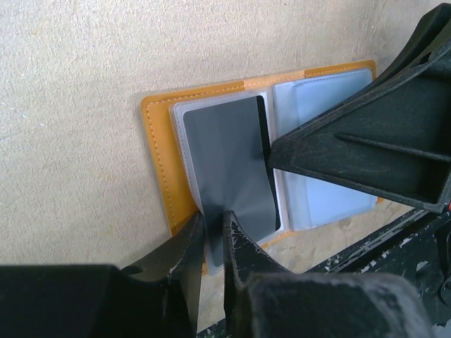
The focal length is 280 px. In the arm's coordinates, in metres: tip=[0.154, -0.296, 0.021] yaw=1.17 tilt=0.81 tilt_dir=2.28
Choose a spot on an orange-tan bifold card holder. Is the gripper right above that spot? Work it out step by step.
Orange-tan bifold card holder: pixel (196, 126)
Spot straight below the gripper: (210, 214)
Error right in the image ~ -0.007 m
Error up in the image ~ 0.048 m
Image right, in the arm's axes = (cos(yaw), sin(yaw)) = (cos(1.17), sin(1.17)) = (0.390, 0.921)
Image up, in the arm's axes = (-sin(yaw), cos(yaw)) = (-0.921, 0.390)
Move = error right * image right + error up * image up = -0.007 * (0.390, 0.921) + 0.048 * (-0.921, 0.390) = (-0.047, 0.012) m
Goal = tip + move = (0.154, -0.296) + (-0.047, 0.012) = (0.107, -0.284) m
Length of the move = sqrt((-0.047)**2 + 0.012**2) = 0.049 m
Lined up (within 0.02 m)? 0.049 >= 0.02, so no
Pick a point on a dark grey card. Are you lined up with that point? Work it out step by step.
Dark grey card: pixel (227, 137)
Spot straight below the gripper: (210, 214)
Error right in the image ~ 0.011 m
Error up in the image ~ 0.043 m
Image right, in the arm's axes = (cos(yaw), sin(yaw)) = (cos(1.17), sin(1.17)) = (0.390, 0.921)
Image up, in the arm's axes = (-sin(yaw), cos(yaw)) = (-0.921, 0.390)
Move = error right * image right + error up * image up = 0.011 * (0.390, 0.921) + 0.043 * (-0.921, 0.390) = (-0.035, 0.027) m
Goal = tip + move = (0.154, -0.296) + (-0.035, 0.027) = (0.119, -0.269) m
Length of the move = sqrt((-0.035)**2 + 0.027**2) = 0.044 m
Lined up (within 0.02 m)? 0.044 >= 0.02, so no
